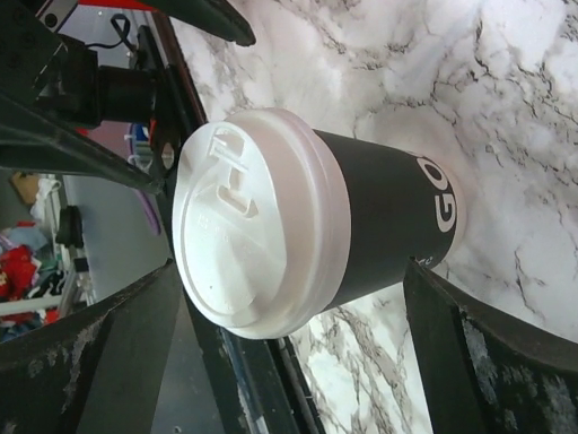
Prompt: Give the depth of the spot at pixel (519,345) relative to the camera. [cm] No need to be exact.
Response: About 8 centimeters.

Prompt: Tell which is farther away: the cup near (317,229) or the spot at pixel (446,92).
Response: The spot at pixel (446,92).

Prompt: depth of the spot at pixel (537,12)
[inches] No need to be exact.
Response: About 7 inches.

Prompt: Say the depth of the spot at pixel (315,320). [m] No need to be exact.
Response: About 0.33 meters.

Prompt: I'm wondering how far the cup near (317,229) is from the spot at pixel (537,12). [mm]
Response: About 144 millimeters.

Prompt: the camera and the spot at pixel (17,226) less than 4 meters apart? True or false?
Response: True.

